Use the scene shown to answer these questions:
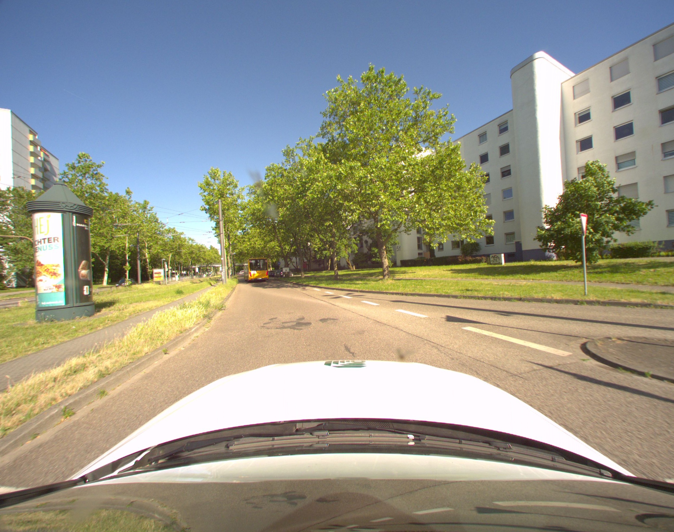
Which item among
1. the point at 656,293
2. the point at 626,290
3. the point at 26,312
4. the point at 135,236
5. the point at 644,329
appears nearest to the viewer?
the point at 644,329

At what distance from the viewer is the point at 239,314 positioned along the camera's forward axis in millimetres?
9090

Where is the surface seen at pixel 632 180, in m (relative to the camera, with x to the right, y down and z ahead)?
(25.86, -7.41, 22.41)

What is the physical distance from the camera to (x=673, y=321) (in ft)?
17.7

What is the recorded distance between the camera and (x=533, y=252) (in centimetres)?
2581

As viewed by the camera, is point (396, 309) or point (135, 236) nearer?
point (396, 309)

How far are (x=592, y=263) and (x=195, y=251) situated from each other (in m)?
71.7

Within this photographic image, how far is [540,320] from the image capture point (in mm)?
6087

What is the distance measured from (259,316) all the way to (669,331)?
9.68m

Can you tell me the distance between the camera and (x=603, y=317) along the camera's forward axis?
6102 millimetres

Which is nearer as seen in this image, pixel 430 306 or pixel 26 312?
pixel 430 306

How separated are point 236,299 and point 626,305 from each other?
1576cm

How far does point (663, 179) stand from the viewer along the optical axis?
68.7ft

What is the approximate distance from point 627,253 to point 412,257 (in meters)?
25.5

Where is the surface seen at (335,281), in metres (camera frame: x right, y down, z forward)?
(-0.56, 1.50, 22.67)

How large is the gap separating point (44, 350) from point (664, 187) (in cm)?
3744

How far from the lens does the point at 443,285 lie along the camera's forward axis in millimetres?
14848

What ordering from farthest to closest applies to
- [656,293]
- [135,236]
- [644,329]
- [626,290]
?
[135,236], [626,290], [656,293], [644,329]

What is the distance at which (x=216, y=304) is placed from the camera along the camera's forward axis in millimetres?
10475

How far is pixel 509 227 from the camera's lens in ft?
104

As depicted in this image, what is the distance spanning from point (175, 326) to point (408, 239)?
39.9m

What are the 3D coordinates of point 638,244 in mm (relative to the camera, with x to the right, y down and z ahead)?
(22177, -1458, 18855)

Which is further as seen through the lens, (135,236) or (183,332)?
(135,236)
